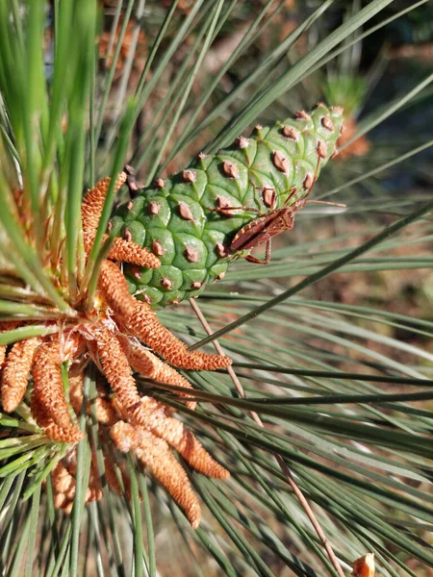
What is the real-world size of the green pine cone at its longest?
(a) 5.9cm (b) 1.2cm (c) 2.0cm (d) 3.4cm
a
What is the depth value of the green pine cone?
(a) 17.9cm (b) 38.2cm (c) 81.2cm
a
